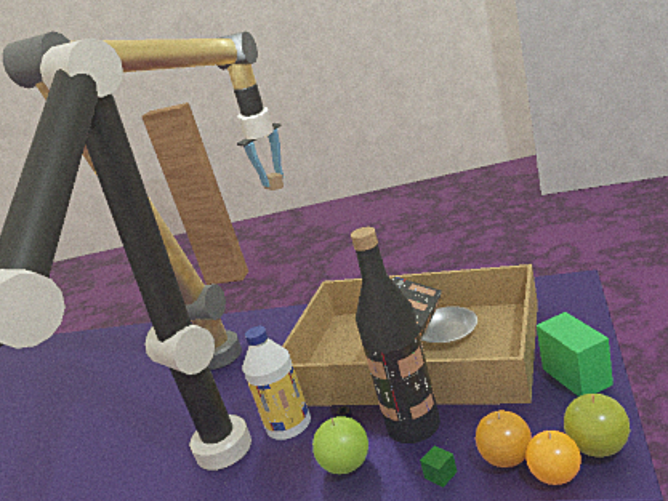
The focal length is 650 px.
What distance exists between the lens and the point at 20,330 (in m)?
0.55

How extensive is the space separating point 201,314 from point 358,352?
0.918ft

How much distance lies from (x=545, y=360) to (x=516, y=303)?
197 millimetres

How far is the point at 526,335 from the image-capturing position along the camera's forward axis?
0.90 m

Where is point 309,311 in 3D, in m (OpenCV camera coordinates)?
(-0.041, 0.106, 1.132)

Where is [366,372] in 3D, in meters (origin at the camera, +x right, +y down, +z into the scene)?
(0.047, 0.177, 0.939)

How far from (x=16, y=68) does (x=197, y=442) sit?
0.56 metres

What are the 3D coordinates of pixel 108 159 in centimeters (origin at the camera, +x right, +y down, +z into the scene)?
(-26.4, -10.7, 76.7)

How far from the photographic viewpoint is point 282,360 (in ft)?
3.00

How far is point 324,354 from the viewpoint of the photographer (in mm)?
1118

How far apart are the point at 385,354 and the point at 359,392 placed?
17.2cm

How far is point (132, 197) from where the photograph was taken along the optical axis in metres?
0.79

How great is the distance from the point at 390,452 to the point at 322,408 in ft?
0.51

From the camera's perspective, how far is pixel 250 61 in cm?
127.9

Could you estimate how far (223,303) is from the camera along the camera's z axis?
116.9 centimetres

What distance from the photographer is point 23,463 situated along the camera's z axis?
42.12 inches

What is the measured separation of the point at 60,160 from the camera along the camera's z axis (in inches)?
25.46
